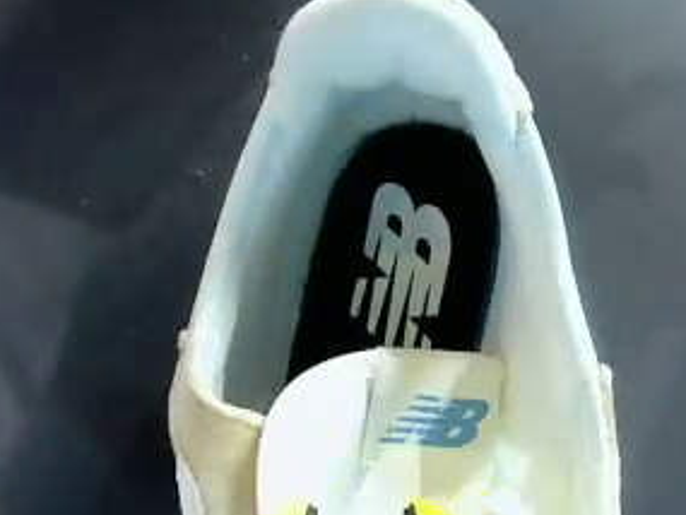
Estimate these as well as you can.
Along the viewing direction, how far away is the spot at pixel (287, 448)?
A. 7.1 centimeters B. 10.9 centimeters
B. 10.9 centimeters
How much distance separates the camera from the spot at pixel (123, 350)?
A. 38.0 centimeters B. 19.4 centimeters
B. 19.4 centimeters
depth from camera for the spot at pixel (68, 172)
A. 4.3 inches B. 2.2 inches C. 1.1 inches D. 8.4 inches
D. 8.4 inches
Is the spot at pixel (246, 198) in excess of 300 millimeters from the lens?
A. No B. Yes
A. No
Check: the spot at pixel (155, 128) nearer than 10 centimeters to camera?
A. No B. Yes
A. No
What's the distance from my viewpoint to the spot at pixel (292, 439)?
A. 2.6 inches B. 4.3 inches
B. 4.3 inches
